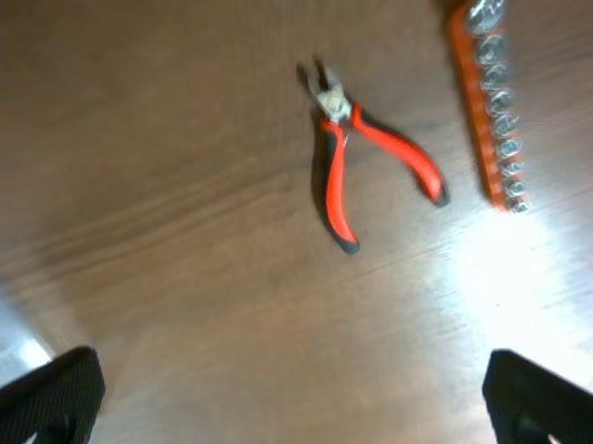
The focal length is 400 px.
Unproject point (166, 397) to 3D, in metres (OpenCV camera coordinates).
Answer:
(-0.098, 0.132, 0.298)

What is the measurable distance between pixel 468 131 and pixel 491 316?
13.6cm

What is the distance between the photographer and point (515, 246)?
26.8 cm

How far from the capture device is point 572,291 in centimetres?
28.4

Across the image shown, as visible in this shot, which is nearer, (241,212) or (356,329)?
(241,212)

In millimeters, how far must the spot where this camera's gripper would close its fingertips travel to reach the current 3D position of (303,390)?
227

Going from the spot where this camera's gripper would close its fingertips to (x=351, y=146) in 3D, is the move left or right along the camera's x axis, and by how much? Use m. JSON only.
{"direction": "right", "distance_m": 0.034}

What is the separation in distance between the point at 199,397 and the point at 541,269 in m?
0.262

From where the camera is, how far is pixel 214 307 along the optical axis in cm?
27.2

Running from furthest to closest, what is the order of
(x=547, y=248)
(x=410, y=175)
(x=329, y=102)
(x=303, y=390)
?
(x=303, y=390), (x=547, y=248), (x=410, y=175), (x=329, y=102)

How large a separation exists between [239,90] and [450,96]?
121 mm

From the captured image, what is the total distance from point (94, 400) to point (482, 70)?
8.97 inches

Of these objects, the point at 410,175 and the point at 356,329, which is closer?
the point at 410,175

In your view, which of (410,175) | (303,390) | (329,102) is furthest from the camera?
(303,390)

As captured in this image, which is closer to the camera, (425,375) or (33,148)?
(33,148)

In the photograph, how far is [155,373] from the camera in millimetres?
289

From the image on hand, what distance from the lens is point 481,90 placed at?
0.220m

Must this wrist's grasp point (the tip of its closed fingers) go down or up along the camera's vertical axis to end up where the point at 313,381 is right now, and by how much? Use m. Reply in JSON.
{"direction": "down", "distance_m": 0.085}

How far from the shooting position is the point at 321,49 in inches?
8.61

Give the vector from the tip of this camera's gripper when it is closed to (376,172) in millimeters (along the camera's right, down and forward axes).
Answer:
(50, -65, 150)

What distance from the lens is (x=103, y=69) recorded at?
21.6 cm

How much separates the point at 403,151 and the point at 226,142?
10.3 centimetres

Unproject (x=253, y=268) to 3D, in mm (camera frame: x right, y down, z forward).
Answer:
(-28, 30, 264)

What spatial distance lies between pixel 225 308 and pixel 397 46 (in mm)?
195

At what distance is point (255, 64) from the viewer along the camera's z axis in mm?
219

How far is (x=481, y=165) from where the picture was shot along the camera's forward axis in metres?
0.247

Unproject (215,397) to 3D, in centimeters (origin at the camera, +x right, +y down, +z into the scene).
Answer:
(-6.1, 13.3, 30.1)
